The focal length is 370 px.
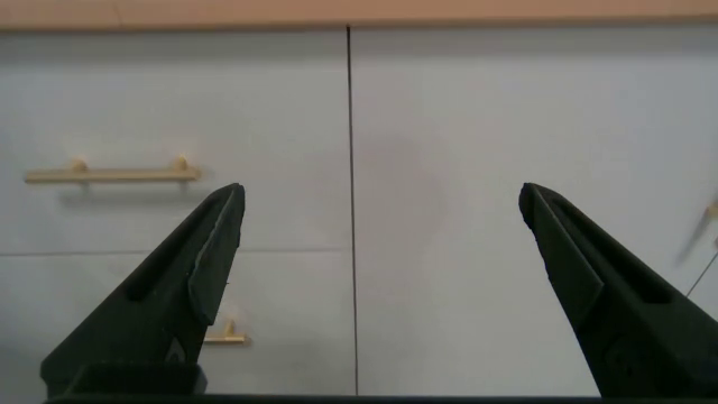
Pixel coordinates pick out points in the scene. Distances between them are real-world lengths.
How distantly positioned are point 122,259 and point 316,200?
22.6 cm

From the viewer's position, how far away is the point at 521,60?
0.923 feet

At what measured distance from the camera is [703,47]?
0.941 feet

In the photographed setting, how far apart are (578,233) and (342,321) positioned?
404 millimetres

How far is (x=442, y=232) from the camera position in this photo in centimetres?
38.7

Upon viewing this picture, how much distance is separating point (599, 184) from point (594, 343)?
33.2 cm

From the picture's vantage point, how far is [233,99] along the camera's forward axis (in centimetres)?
29.0

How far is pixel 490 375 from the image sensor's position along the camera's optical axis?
1.871 ft

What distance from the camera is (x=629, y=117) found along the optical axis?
1.040 ft

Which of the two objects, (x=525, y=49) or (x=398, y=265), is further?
(x=398, y=265)

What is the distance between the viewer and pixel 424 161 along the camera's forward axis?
33.3cm

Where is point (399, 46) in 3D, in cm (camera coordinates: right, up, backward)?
(3.2, 11.7, -27.2)

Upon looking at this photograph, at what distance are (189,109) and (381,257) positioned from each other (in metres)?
0.239

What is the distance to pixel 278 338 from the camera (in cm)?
48.7

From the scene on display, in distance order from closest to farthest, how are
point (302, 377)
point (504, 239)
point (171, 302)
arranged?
1. point (171, 302)
2. point (504, 239)
3. point (302, 377)

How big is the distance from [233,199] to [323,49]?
0.194 m

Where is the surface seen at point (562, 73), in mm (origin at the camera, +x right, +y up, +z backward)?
(165, 104, -290)

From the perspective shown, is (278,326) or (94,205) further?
(278,326)

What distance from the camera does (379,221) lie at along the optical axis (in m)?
0.374

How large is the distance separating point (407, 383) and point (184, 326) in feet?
1.849

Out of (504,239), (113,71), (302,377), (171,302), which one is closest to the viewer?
(171,302)

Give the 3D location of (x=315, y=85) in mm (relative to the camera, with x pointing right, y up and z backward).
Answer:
(-32, 92, -288)

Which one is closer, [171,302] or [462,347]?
[171,302]
